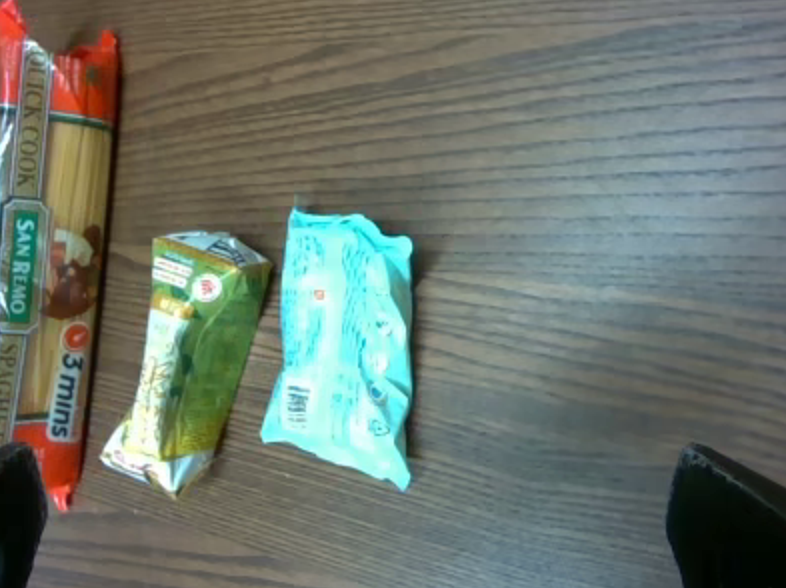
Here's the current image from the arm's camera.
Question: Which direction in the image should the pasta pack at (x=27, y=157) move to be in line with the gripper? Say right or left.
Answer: right

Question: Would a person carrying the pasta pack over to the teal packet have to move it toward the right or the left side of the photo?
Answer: right

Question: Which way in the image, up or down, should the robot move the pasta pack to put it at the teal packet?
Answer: down

